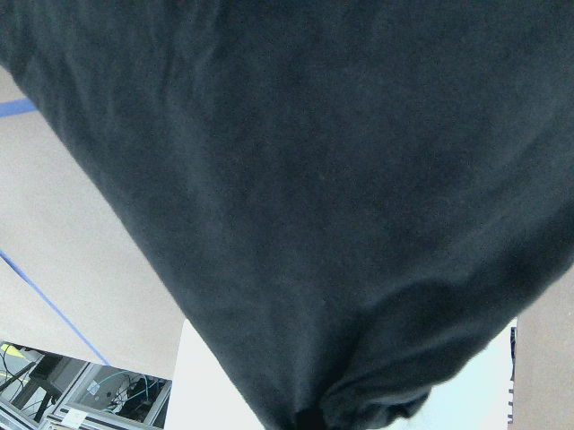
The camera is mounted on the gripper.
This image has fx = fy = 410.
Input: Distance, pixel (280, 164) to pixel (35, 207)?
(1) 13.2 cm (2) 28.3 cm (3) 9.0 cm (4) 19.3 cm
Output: 2
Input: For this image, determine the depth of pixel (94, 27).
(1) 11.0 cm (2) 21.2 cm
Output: 2
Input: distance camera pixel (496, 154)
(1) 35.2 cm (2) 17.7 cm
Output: 2
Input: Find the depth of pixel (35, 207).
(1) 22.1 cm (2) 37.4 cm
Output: 2
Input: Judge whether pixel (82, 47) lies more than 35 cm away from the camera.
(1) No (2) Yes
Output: 1
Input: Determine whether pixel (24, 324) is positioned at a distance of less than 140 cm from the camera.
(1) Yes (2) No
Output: 1
